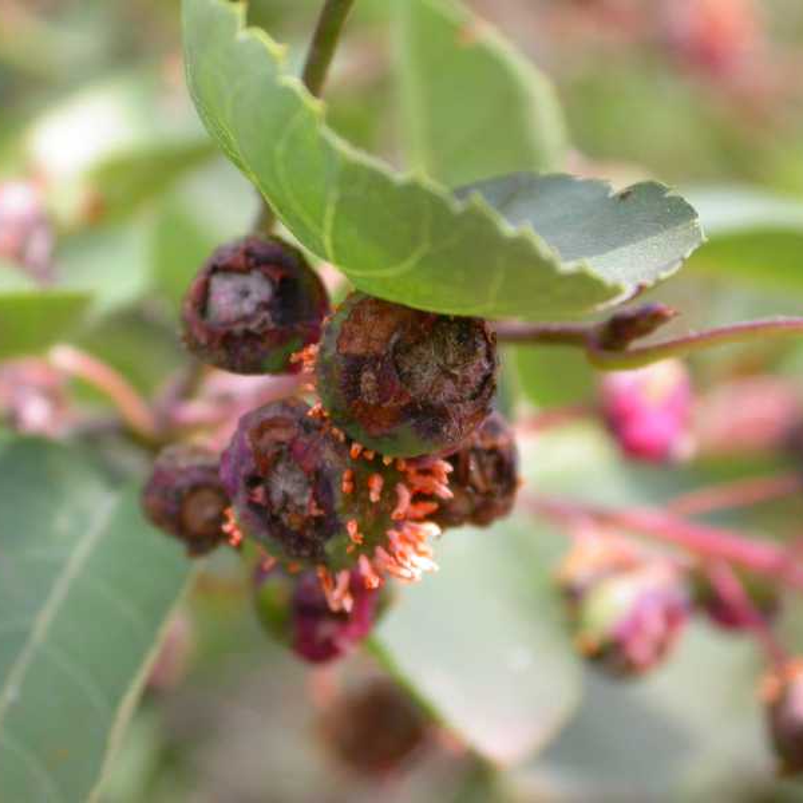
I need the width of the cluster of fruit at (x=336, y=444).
Around 20 millimeters, I'd say.
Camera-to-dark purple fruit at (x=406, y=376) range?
Close to 100 millimeters.
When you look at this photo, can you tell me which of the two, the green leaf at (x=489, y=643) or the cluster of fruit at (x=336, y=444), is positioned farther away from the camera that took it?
That would be the green leaf.
